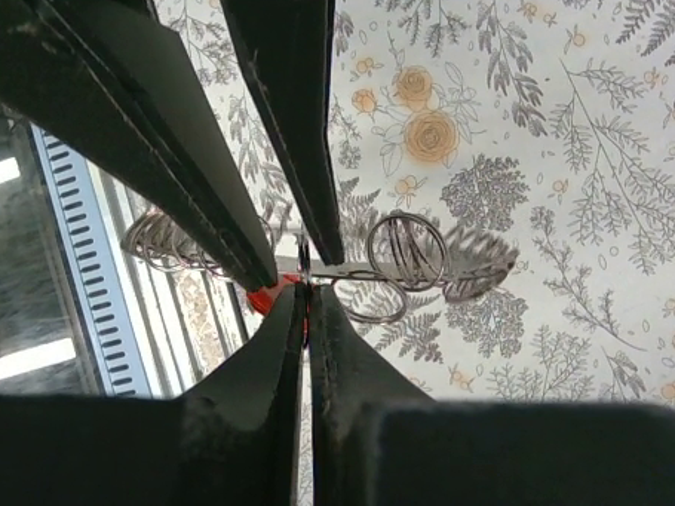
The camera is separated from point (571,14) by 421 millimeters.
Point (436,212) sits 445 millimeters from the camera.
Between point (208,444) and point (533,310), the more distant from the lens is point (533,310).
